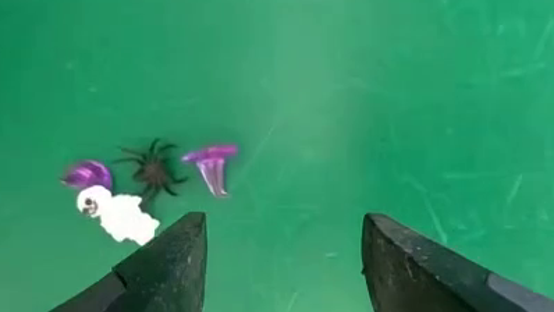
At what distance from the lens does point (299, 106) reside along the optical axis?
18.2 cm

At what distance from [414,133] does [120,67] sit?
0.126 metres

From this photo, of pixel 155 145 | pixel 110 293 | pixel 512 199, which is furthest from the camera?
pixel 155 145

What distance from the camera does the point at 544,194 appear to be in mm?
168

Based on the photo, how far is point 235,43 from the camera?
0.613 ft

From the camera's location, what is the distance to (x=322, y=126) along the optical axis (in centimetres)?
18.1

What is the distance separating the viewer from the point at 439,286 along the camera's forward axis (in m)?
0.073

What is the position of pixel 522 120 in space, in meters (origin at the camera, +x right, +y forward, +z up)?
(0.089, 0.169, 0.013)

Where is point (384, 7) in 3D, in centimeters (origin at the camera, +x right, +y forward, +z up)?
(4.1, 17.7, 5.7)

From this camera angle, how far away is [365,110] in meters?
0.178

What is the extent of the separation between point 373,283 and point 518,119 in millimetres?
105

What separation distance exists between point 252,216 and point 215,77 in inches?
2.35

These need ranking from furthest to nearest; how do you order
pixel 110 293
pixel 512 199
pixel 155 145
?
pixel 155 145 → pixel 512 199 → pixel 110 293

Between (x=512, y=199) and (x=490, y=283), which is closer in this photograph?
(x=490, y=283)

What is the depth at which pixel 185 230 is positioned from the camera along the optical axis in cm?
9.2

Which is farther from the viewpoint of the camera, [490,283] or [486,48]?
[486,48]

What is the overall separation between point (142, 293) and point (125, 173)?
0.137m

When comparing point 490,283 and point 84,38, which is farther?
point 84,38

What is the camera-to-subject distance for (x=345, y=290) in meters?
0.179

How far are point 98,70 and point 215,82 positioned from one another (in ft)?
0.180

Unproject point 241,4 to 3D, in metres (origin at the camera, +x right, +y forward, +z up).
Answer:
(-0.015, 0.186, 0.062)

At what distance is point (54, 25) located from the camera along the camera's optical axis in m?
0.201

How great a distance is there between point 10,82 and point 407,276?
0.200 metres
